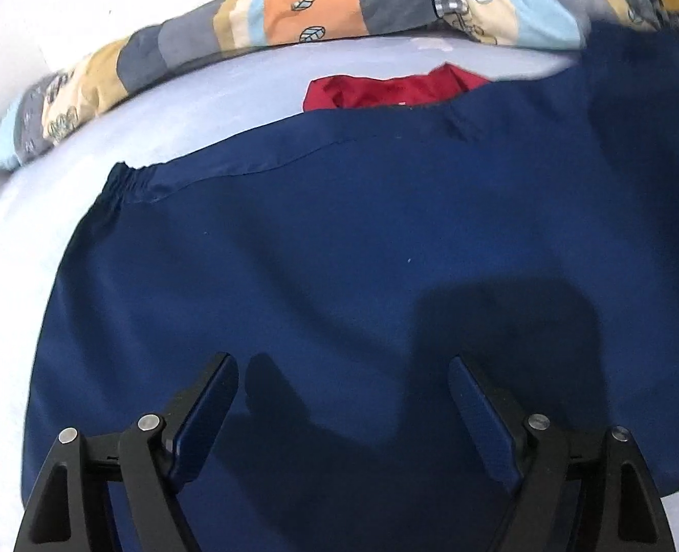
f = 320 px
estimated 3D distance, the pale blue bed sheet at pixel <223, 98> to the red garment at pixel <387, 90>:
9 inches
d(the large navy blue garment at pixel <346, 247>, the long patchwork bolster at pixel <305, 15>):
20 inches
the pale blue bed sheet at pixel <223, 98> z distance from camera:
14 inches
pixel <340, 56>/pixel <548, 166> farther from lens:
pixel <340, 56>
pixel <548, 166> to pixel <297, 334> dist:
6 inches
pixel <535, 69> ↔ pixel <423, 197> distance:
17 inches
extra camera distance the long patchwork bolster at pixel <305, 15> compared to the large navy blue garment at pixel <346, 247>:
10 inches
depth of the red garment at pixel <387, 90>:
10 inches
